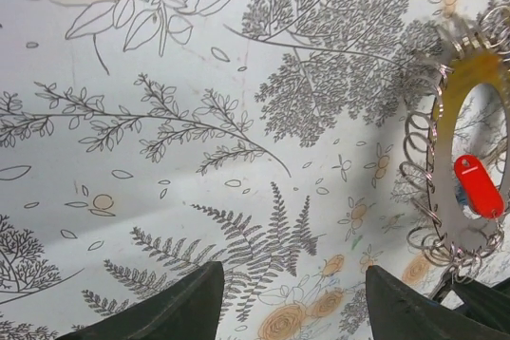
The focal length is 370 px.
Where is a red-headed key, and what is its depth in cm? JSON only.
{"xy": [486, 201], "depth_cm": 24.9}
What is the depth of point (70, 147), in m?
0.136
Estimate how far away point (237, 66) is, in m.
0.154
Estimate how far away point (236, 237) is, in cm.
20.3
